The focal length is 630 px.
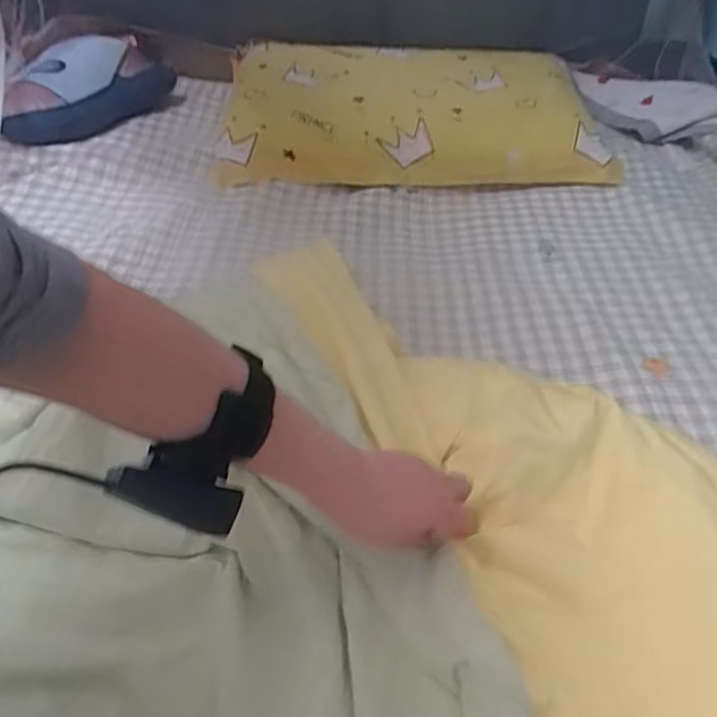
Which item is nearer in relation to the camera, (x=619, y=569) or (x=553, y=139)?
(x=619, y=569)

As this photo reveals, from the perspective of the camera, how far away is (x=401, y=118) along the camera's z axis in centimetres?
105.4

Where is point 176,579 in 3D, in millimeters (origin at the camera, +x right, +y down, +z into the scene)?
(-142, 174, 499)

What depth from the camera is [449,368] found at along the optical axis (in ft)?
2.026

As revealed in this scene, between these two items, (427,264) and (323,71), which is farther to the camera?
(323,71)

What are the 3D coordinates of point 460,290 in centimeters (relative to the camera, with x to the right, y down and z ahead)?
(13.3, -8.7, 82.3)

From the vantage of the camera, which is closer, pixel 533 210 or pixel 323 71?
pixel 533 210

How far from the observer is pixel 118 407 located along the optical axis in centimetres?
33.2

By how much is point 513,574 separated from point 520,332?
341 mm

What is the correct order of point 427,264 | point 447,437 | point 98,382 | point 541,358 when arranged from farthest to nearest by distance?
point 427,264 > point 541,358 > point 447,437 > point 98,382

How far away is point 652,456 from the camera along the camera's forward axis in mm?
537

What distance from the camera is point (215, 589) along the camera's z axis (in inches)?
19.33

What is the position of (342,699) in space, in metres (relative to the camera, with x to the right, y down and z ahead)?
(-0.011, 0.246, 0.446)

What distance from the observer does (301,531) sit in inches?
20.34

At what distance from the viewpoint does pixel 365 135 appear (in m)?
0.988

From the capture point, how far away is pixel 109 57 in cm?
103.7

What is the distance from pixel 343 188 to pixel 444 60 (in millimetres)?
279

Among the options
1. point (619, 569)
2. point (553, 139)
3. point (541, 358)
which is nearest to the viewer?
point (619, 569)

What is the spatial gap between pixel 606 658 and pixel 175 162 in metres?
0.908

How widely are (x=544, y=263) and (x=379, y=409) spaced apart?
41.5 centimetres

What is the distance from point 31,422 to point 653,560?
1.760 feet

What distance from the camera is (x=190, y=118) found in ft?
3.648

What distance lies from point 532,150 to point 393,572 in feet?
2.429
